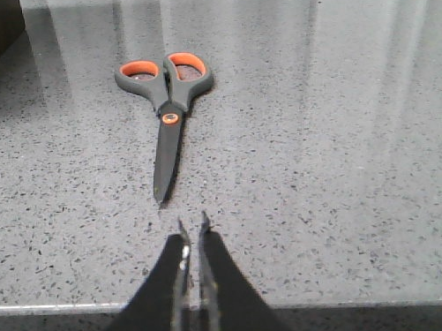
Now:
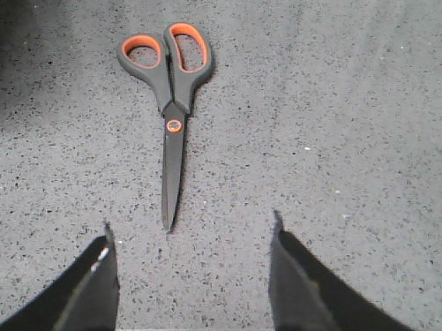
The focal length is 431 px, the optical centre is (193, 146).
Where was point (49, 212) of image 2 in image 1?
[23, 195]
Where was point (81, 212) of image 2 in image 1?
[59, 193]
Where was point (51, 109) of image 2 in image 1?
[41, 117]
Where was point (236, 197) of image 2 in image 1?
[242, 176]
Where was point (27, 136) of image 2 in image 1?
[11, 137]
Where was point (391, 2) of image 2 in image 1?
[387, 37]
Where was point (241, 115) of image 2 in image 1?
[243, 114]
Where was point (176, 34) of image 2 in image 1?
[175, 64]
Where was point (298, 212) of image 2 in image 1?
[316, 185]
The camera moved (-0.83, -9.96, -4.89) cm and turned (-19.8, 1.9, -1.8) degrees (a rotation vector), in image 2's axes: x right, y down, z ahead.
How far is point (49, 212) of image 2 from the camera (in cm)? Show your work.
In image 1: (23, 195)
Lens distortion: small
Corrected for the turn = (23, 195) rotated by (19.8, -1.9, 1.8) degrees = (3, 38)
Parallax in y = 38 - 212 = -174 px
Pixels from centre = 38 - 146 = -108 px
Depth = (focal length · move down - pixels from centre · move ahead) / parallax = (431 · (-9.96) - (-108) · (-4.89)) / (-174) = (-4292.76 - 528.12) / (-174) = -4820.88 / (-174) = 27.7 cm
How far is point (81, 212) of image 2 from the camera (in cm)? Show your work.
In image 1: (59, 193)
Lens distortion: small
Corrected for the turn = (59, 193) rotated by (19.8, -1.9, 1.8) degrees = (40, 37)
Parallax in y = 37 - 212 = -175 px
Pixels from centre = 37 - 146 = -109 px
Depth = (focal length · move down - pixels from centre · move ahead) / parallax = (431 · (-9.96) - (-109) · (-4.89)) / (-175) = (-4292.76 - 533.01) / (-175) = -4825.77 / (-175) = 27.6 cm
